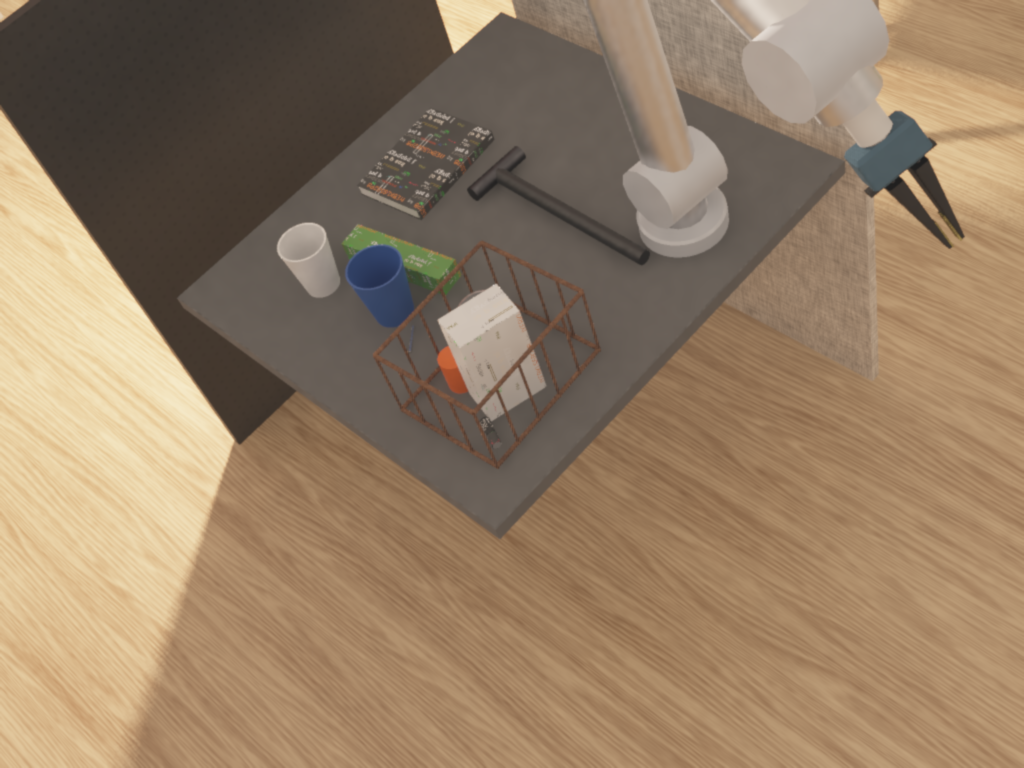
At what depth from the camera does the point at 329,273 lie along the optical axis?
2118mm

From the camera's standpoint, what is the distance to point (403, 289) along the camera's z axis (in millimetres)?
2028

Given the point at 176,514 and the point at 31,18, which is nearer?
the point at 31,18

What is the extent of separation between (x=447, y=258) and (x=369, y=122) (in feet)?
2.22

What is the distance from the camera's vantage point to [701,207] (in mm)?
2002

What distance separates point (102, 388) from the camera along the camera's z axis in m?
3.00

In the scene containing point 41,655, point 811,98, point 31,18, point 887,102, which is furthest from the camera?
point 887,102

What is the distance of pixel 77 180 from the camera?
87.92 inches

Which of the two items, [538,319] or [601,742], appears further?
[601,742]

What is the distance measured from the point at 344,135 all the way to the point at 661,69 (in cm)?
95.2

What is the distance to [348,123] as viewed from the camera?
8.580 feet

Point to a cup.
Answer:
(310, 258)

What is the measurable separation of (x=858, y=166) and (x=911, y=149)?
2.34 inches

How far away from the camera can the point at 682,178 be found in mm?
1933

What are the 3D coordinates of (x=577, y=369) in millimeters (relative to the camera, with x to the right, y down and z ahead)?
(93, -21, 1936)

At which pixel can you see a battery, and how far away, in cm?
[490,432], 190.3 cm

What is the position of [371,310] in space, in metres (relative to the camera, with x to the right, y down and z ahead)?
(-0.211, -0.111, 2.049)

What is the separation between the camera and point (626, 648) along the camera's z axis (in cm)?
235.1

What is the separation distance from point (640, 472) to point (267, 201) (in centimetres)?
86.4
